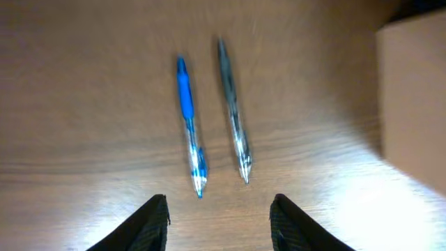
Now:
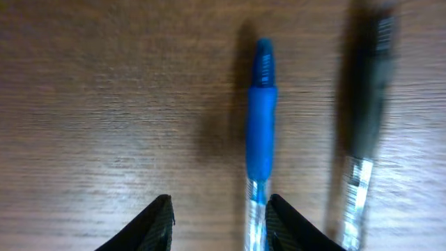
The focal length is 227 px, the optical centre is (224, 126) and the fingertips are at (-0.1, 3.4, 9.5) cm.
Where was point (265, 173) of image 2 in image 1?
[191, 114]
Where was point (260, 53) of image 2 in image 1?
[179, 61]
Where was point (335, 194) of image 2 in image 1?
[228, 128]
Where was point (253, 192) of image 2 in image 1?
[187, 124]
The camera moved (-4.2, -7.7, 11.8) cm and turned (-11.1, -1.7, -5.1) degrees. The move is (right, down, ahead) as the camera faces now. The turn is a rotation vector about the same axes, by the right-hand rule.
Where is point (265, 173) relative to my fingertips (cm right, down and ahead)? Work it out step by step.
Match in image 1: (191, 114)
Lens distortion: small
With the camera's turn undone = (191, 114) rotated by (11.1, 1.7, 5.1) degrees = (200, 66)
Parallax in y = 66 - 173 = -107 px
Pixels from centre = 66 - 126 = -60 px
Depth = (focal length * move down - pixels from centre * move ahead) / parallax = (227 * (-7.7) - (-60) * 11.8) / (-107) = (-1747.9 - (-708)) / (-107) = -1039.9 / (-107) = 9.7 cm
Right of the camera = (x - centre x) * depth / focal length = (265 - 224) * 9.7 / 227 = 1.8 cm
Down from the camera = (y - centre y) * depth / focal length = (173 - 126) * 9.7 / 227 = 2.0 cm
From the fingertips = (right, down, depth) - fingertips = (1.8, 2.0, 9.7) - (-0.1, 3.4, 9.5) = (1.9, -1.4, 0.2) cm
Between the fingers? maybe
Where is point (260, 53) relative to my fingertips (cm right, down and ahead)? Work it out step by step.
Match in image 1: (179, 61)
Lens distortion: small
With the camera's turn undone = (179, 61) rotated by (11.1, 1.7, 5.1) degrees = (191, 7)
Parallax in x = 191 - 260 = -69 px
Pixels from centre = 191 - 224 = -33 px
Depth = (focal length * move right - pixels from centre * move ahead) / parallax = (227 * (-4.2) - (-33) * 11.8) / (-69) = (-953.4 - (-389.4)) / (-69) = -564 / (-69) = 8.2 cm
Right of the camera = (x - centre x) * depth / focal length = (260 - 224) * 8.2 / 227 = 1.3 cm
Down from the camera = (y - centre y) * depth / focal length = (53 - 126) * 8.2 / 227 = -2.6 cm
From the fingertips = (right, down, depth) - fingertips = (1.3, -2.6, 8.2) - (-0.1, 3.4, 9.5) = (1.4, -6.0, -1.3) cm
Between the fingers? no
